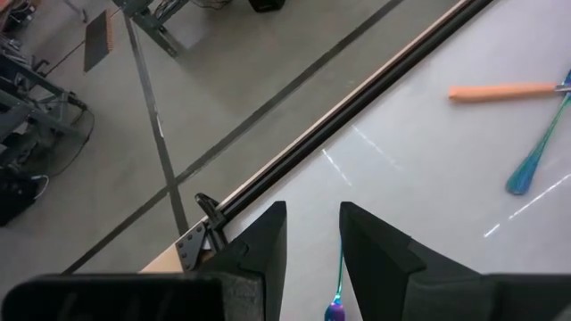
If a robot asked for the rightmost of the thin teal-purple stem at (339, 287) and the orange handle at (500, 91) picked the thin teal-purple stem at (339, 287), did it make a mistake?
yes
If a card slides sideways across the lens and the orange handle at (500, 91) is still visible after the thin teal-purple stem at (339, 287) is hidden, which side did the card come from, right or left?
left
